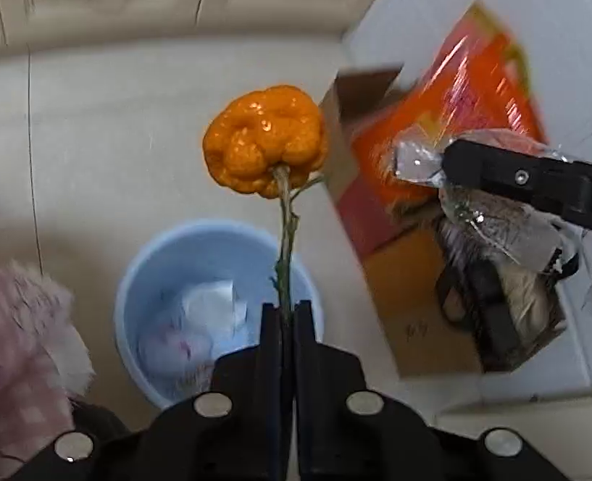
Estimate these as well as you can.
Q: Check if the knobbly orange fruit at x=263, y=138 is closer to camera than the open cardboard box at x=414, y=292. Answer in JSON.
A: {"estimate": true}
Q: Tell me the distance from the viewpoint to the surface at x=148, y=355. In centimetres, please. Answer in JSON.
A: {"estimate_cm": 66}
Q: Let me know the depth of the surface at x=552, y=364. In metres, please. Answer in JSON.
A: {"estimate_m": 0.74}
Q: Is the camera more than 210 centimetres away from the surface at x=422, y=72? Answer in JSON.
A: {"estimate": false}
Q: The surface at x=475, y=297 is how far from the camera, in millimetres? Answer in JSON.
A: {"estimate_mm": 651}
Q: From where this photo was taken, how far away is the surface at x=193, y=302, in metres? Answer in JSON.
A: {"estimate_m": 0.71}
